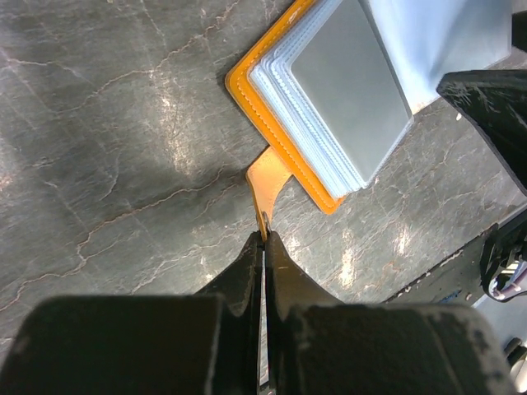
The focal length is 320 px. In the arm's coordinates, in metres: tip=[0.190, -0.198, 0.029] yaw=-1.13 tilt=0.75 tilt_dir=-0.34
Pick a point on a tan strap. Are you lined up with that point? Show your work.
Tan strap: at (268, 174)
Going straight down, the gripper lands at: (240, 223)
Offset right in the image ≈ 0.016 m
Offset up in the image ≈ 0.025 m
Image right, in the arm's axes = (cos(yaw), sin(yaw)) = (cos(-1.13), sin(-1.13)) = (0.427, -0.904)
Image up, in the arm's axes = (-sin(yaw), cos(yaw)) = (0.904, 0.427)
Move = offset right × image right + offset up × image up = 0.016 × (0.427, -0.904) + 0.025 × (0.904, 0.427) = (0.029, -0.004) m
Target = tip + move = (0.190, -0.198) + (0.029, -0.004) = (0.219, -0.202) m
Length of the move = √(0.029² + (-0.004)²) = 0.029 m
Lined up (within 0.02 m)? 0.029 ≥ 0.02, so no
